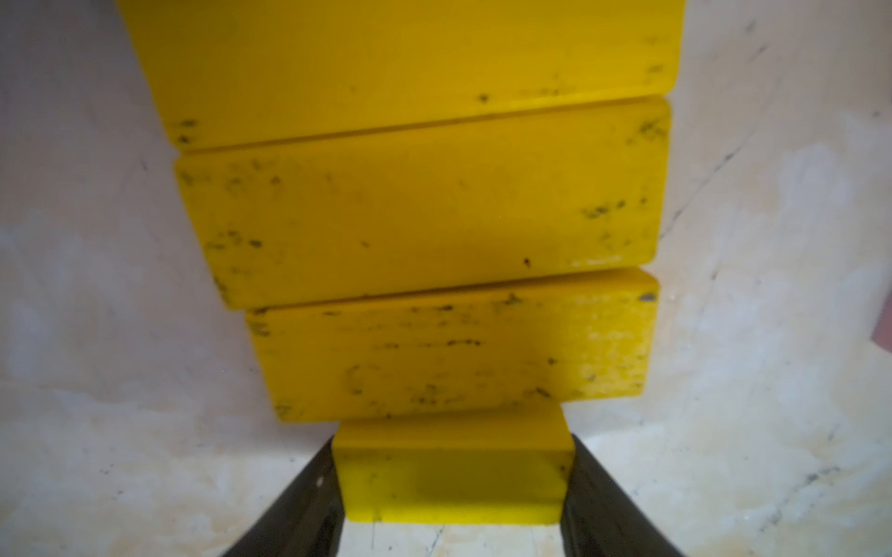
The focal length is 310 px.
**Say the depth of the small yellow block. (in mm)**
about 82 millimetres

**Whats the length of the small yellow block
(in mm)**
about 60 millimetres

